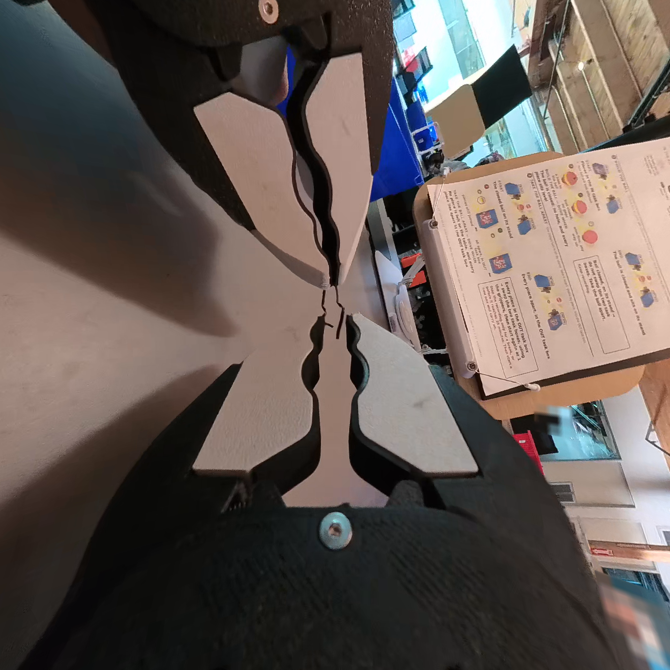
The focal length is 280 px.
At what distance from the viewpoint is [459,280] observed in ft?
1.195

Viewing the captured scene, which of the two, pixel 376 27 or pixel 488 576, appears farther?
pixel 376 27

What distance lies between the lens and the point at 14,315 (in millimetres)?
95

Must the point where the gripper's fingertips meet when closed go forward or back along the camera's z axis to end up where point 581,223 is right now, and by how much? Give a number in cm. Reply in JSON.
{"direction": "forward", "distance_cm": 23.3}

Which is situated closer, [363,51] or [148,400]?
[363,51]

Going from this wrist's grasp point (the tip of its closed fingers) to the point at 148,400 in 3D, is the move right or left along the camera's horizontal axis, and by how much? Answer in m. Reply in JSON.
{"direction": "left", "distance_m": 0.082}

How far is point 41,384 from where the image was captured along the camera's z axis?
9.7cm

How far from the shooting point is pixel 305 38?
0.091 meters

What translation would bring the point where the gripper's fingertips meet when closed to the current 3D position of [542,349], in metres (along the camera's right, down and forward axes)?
(0.267, 0.027, 0.218)

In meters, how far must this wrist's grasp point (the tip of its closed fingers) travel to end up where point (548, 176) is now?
0.431

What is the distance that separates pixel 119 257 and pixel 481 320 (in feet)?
1.217

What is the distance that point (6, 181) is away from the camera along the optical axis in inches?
4.01

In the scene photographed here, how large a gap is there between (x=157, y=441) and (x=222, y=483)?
0.072 feet

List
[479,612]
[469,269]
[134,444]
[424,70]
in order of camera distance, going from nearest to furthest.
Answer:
1. [479,612]
2. [134,444]
3. [469,269]
4. [424,70]

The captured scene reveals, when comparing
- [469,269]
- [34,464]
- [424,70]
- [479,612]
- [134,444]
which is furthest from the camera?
[424,70]

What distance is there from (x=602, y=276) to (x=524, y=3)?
7.640 meters

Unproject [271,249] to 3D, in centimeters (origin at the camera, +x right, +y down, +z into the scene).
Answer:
(-2.8, -3.8, 12.5)

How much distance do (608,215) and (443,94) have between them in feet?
20.108

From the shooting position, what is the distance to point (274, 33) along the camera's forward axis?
84 millimetres

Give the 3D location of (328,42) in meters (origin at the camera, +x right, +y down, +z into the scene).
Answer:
(-0.002, -0.098, 0.095)

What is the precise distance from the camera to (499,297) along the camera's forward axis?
36.8 centimetres

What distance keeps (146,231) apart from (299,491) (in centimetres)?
17.9

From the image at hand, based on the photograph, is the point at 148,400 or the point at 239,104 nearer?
the point at 239,104

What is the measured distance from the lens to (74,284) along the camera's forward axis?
0.365 feet

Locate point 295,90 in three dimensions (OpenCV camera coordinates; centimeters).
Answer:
(-1.5, -9.1, 10.5)

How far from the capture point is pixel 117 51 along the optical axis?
75mm

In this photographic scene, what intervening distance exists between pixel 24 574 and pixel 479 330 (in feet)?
1.309
